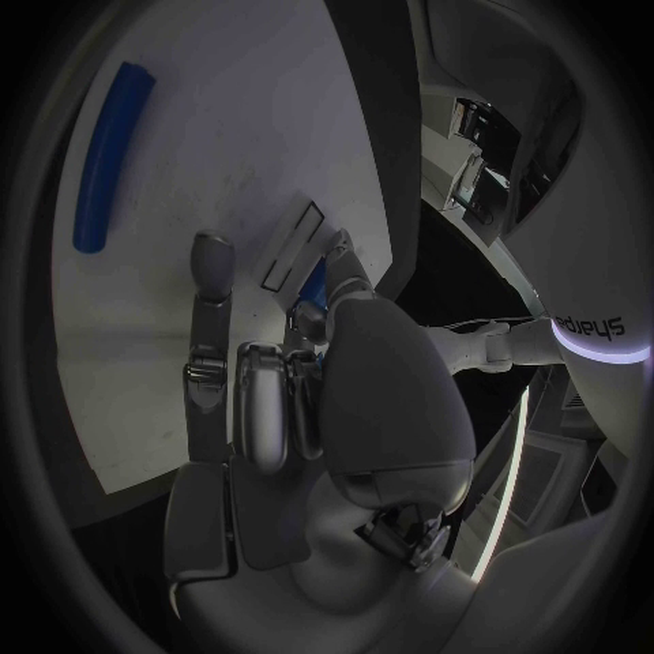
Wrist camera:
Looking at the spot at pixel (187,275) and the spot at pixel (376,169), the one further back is the spot at pixel (376,169).
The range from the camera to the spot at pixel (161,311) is eight centimetres.
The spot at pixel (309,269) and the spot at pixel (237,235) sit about six centimetres from each other.
